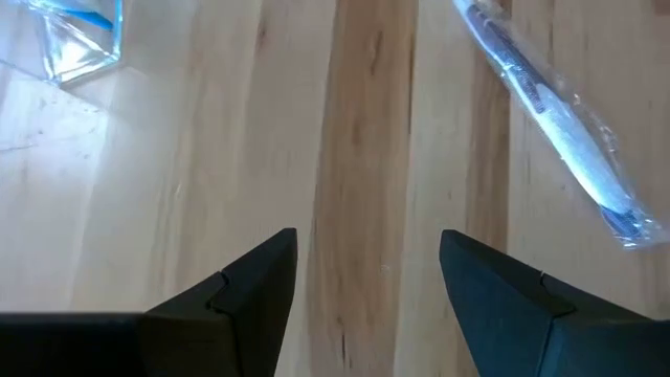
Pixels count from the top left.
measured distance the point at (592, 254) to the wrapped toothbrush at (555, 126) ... 55 mm
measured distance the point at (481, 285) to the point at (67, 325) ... 78 mm
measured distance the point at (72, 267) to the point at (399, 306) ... 182 mm
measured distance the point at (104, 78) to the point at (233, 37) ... 89 mm
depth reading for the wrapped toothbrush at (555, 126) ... 139 mm
